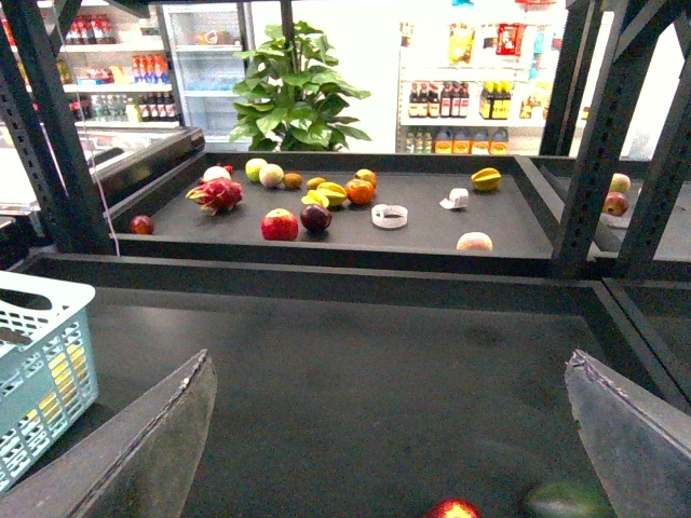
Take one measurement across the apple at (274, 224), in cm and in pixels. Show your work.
Physical size ≈ 8.9 cm
Edge pixels: (261, 224), (297, 224)
Apparent size = 297 − 261 = 36 px
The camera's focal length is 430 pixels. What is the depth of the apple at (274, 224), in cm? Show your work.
Distance from the camera = focal length × physical size ÷ apparent size = 430 × 8.9 ÷ 36 = 106.3 cm
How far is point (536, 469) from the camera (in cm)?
56.2
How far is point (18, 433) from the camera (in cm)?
50.4
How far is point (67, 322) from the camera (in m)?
0.516
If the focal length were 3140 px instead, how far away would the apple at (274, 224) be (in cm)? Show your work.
Distance from the camera = focal length × physical size ÷ apparent size = 3140 × 8.9 ÷ 36 = 776.3 cm
